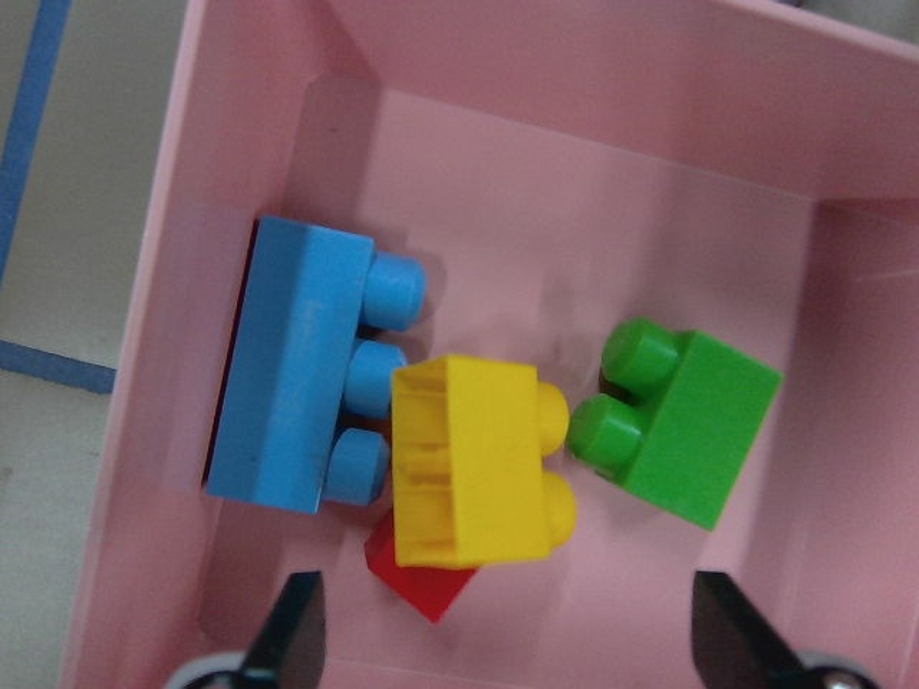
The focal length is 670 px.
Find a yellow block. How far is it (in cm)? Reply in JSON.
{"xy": [474, 460], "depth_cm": 18.1}
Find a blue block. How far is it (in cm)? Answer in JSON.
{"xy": [303, 379], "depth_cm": 22.3}
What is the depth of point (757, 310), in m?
0.274
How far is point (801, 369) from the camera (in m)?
0.278
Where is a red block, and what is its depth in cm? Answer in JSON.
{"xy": [424, 582], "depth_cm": 23.4}
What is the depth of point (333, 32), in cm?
21.5
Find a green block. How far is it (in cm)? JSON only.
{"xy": [689, 422], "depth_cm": 23.8}
